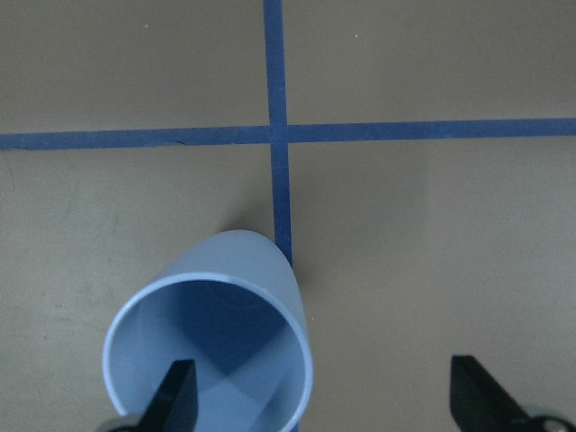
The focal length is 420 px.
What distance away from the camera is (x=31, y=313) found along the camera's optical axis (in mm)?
259

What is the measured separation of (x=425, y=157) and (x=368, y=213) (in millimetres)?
44

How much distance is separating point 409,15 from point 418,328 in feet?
0.585

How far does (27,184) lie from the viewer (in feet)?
0.788

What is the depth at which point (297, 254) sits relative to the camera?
247mm

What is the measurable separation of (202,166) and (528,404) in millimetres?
255

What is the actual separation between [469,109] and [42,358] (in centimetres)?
29.9

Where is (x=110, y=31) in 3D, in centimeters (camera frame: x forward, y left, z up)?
(22.0, 9.5, 9.8)

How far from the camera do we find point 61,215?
24.4cm

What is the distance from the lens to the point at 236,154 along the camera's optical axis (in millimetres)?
235

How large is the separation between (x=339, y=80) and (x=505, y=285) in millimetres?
156

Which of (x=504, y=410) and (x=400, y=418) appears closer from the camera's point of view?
(x=504, y=410)

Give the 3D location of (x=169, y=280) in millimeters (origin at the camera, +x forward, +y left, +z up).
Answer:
(141, 40, -21)

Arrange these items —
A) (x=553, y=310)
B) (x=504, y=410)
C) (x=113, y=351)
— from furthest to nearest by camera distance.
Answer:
(x=553, y=310) → (x=113, y=351) → (x=504, y=410)

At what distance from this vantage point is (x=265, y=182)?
0.238 meters

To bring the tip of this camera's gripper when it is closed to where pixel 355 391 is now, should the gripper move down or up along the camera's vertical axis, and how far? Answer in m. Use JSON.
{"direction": "down", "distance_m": 0.054}

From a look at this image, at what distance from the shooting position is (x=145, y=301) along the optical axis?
0.559ft

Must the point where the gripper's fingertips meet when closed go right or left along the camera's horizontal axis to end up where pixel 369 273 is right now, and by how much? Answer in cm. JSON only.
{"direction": "right", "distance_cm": 3.6}

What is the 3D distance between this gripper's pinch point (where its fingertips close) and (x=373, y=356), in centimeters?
11.4

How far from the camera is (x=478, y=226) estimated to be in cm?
24.2

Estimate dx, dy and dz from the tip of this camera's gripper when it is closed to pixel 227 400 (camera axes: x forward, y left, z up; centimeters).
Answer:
(2.6, 4.0, -2.4)

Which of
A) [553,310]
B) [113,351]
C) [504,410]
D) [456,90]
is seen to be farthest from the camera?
[553,310]

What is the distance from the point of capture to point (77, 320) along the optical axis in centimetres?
26.0

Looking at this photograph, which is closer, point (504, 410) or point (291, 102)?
point (504, 410)

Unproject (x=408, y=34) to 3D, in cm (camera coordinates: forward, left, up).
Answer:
(21.9, -6.2, 9.6)

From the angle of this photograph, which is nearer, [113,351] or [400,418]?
[113,351]

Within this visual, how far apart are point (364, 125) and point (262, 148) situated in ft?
0.188
